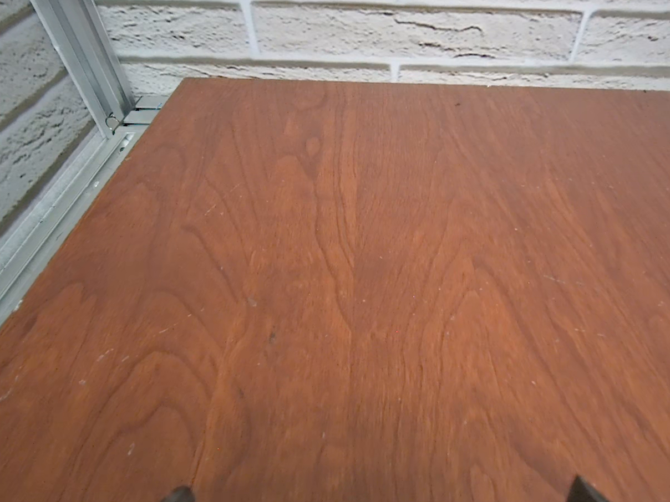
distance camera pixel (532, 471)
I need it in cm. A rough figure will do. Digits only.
14
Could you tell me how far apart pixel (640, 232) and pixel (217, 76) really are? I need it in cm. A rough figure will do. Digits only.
42
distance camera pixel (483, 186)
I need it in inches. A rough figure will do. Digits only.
11
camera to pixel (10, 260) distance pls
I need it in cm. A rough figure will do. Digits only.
31
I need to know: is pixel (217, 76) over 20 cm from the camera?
Yep
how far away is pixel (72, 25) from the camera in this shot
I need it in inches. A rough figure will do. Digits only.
15
